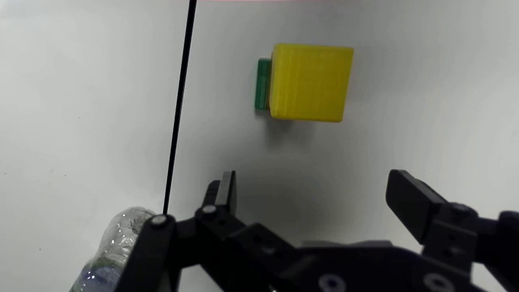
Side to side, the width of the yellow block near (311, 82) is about 50 millimetres.
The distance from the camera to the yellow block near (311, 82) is 181 millimetres.
